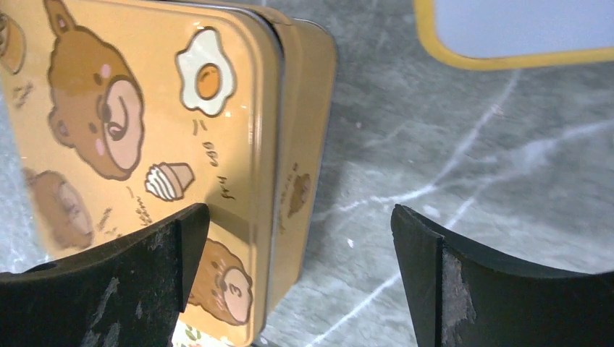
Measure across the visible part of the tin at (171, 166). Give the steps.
Physical size ≈ 19.1 cm
Edges: (18, 150), (316, 183)
Apparent size = √((316 - 18)² + (183 - 150)²) = 300 px
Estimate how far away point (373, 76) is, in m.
0.165
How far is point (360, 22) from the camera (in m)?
0.160
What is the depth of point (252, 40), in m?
0.113
